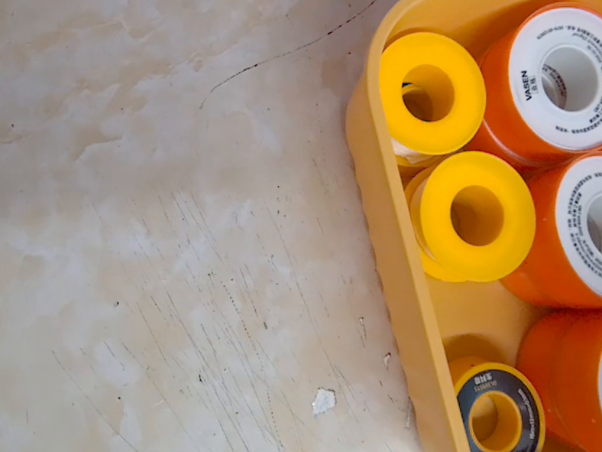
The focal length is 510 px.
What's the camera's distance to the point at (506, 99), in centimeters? It's about 26.1 centimeters away.
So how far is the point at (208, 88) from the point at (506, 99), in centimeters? Just about 14.9 centimeters.
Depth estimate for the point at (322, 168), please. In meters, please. 0.282 meters, roughly.
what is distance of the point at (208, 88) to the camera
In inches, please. It's about 10.7 inches away.
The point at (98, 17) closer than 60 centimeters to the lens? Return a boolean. true
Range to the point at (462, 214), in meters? Its depth is about 0.272 meters.
